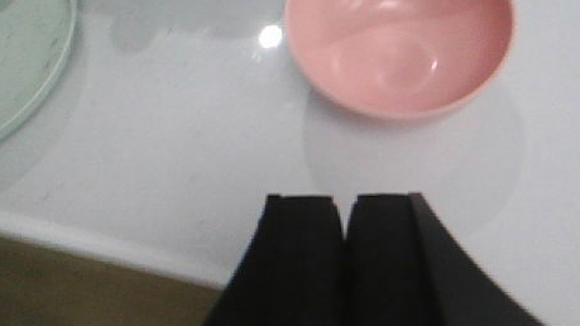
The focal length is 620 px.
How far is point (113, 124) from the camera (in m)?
0.395
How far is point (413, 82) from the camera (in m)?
0.396
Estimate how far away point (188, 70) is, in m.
0.414
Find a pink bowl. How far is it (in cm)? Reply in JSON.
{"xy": [401, 13], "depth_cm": 42.2}
